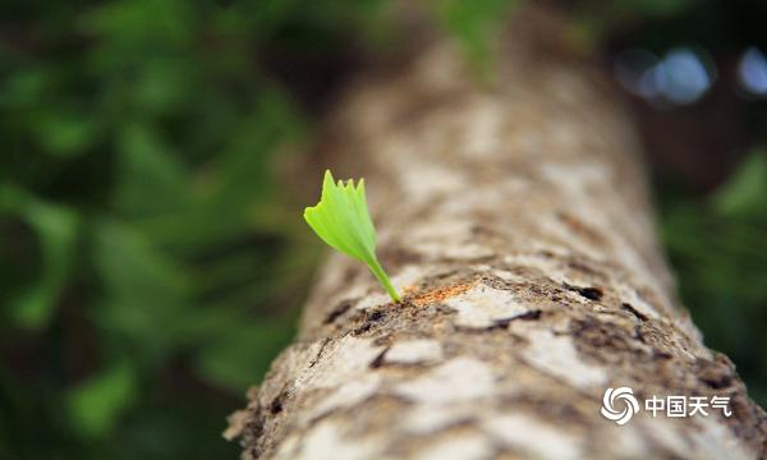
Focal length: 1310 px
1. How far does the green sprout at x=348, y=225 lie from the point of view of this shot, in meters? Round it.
Roughly 0.27 meters
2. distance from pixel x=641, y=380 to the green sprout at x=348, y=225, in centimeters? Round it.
Roughly 7 centimeters
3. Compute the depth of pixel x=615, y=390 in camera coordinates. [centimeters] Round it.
Roughly 25 centimeters
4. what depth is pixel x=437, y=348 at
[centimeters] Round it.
Roughly 26 centimeters
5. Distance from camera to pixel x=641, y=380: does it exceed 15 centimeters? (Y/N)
Y
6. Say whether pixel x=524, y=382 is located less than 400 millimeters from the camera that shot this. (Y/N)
Y
